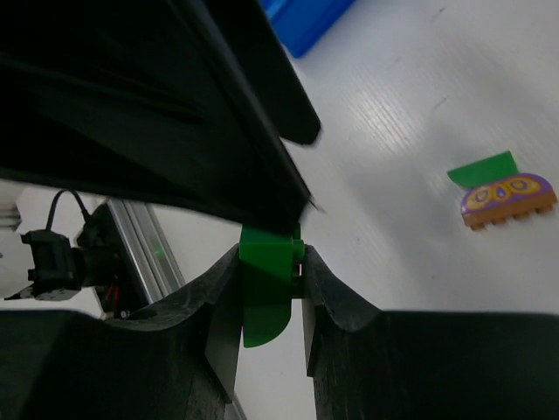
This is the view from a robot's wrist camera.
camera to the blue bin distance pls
That's 0.35 m.
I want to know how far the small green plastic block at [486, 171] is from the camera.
It's about 0.27 m away.
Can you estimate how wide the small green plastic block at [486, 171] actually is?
I'd estimate 0.02 m.
